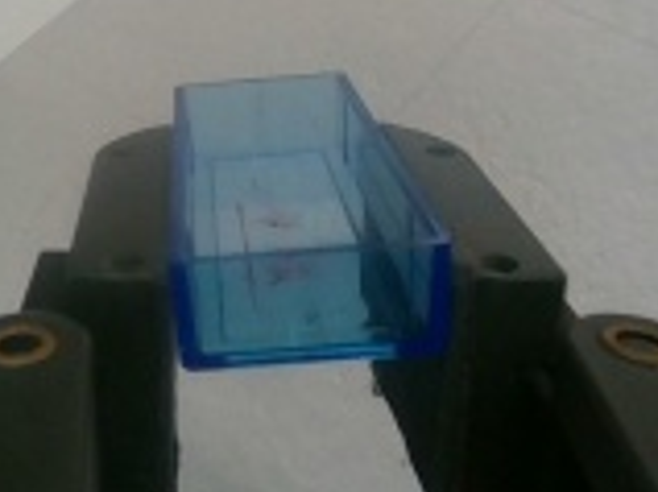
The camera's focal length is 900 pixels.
how far is pixel (610, 440) from pixel (2, 270) in real life
Use cm.
17 cm.
how far is pixel (192, 47) from pixel (18, 432) in real life
Use cm.
19 cm.
how far is pixel (498, 146) from pixel (593, 84) in real life
Use cm.
3 cm.
Give me the range from the camera to pixel (498, 146). Use cm.
22 cm.
